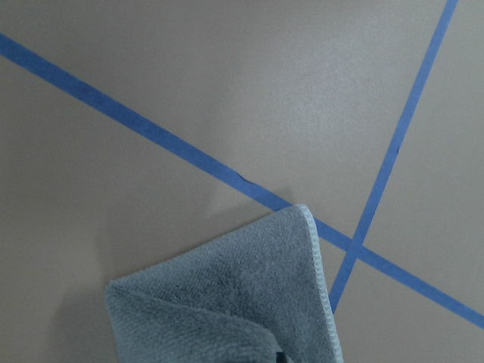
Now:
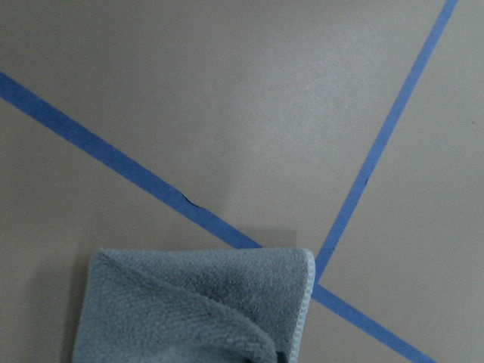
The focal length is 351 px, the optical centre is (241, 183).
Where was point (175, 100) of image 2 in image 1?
[224, 92]
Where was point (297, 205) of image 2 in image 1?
[337, 176]
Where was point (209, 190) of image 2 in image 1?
[260, 168]
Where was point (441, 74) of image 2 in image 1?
[458, 46]
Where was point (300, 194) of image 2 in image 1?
[339, 166]
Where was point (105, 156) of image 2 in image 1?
[172, 145]
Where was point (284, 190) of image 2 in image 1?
[325, 164]
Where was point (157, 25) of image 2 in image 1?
[203, 30]
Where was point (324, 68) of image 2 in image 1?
[350, 51]
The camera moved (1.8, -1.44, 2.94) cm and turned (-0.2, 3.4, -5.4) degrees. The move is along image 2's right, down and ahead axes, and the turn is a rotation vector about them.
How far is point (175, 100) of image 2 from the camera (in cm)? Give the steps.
In image 1: (224, 92)
Lens distortion: small
With the camera's turn undone = (224, 92) rotated by (0.2, -3.4, 5.4) degrees = (212, 88)
Disparity in x = 212 − 175 = 37 px
Pixels from centre = 212 − 241 = -29 px
Depth = (focal length × move right − pixels from centre × move ahead) ÷ disparity = (351 × 1.8 − (-29) × 2.94) ÷ 37 = (631.8 − (-85.26)) ÷ 37 = 717.06 ÷ 37 = 19.4 cm
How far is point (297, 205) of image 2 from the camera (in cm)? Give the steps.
In image 1: (337, 176)
Lens distortion: small
With the camera's turn undone = (337, 176) rotated by (0.2, -3.4, 5.4) degrees = (315, 183)
Disparity in y = 183 − 205 = -22 px
Pixels from centre = 183 − 183 = 0 px
Depth = (focal length × move down − pixels from centre × move ahead) ÷ disparity = (351 × (-1.44) − 0 × 2.94) ÷ (-22) = (-505.44 − 0) ÷ (-22) = -505.44 ÷ (-22) = 23.0 cm
